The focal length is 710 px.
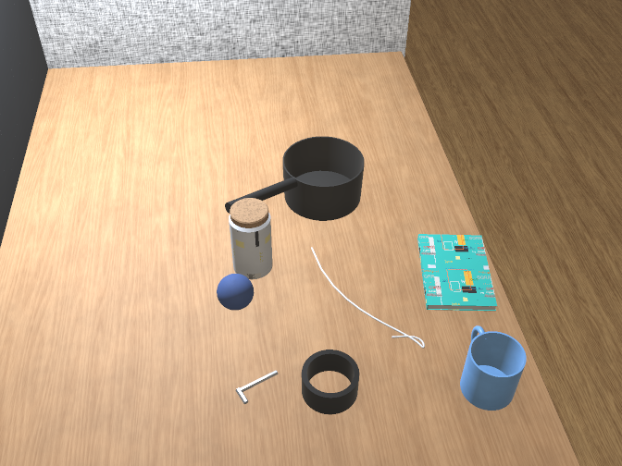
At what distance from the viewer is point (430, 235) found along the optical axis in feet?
4.661

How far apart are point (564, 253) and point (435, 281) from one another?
1.593 meters

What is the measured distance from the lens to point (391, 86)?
72.80 inches

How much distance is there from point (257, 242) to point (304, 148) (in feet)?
1.095

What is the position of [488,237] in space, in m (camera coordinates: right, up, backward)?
(0.708, -0.016, -2.797)

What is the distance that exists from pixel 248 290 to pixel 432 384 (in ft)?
1.179

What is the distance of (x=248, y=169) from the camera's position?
1.590m

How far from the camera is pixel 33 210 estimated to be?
148.5cm

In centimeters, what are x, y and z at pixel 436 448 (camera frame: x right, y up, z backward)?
(19.5, -33.7, -109.3)

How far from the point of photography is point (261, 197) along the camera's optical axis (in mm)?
1361

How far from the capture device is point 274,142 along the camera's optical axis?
1.664 m

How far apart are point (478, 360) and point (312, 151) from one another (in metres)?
0.601

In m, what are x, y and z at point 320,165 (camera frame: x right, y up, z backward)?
(0.022, 0.152, -1.573)

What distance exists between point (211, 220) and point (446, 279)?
0.496 m

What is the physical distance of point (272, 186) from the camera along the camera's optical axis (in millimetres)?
1386

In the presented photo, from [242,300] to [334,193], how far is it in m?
0.309

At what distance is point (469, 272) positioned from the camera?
134.7cm

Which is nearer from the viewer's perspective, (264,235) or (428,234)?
(264,235)

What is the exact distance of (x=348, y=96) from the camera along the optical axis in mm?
1811
